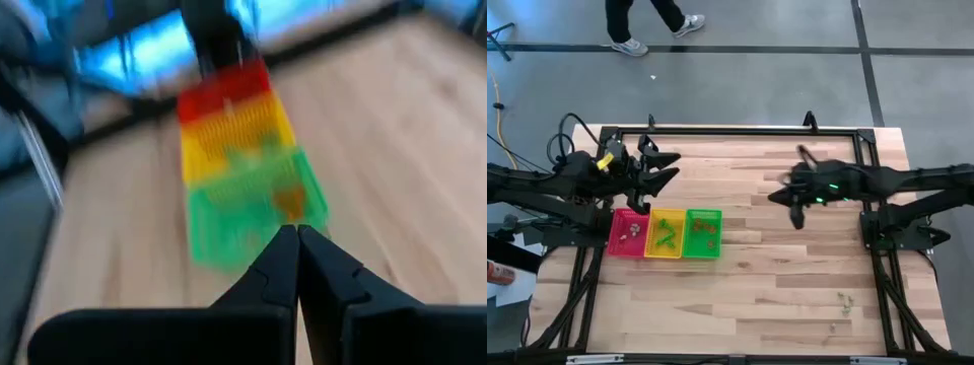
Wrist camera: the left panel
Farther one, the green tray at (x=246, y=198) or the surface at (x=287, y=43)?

The surface at (x=287, y=43), by depth.

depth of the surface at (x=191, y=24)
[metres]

The surface at (x=191, y=24) sits about 0.528 metres away.

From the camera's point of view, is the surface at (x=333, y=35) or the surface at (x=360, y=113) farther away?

The farther one is the surface at (x=333, y=35).

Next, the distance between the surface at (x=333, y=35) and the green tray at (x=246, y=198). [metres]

I get 0.370 metres.

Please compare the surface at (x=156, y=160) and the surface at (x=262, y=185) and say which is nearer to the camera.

The surface at (x=262, y=185) is closer to the camera.

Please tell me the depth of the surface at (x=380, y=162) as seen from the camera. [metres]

I'd estimate 0.401 metres.

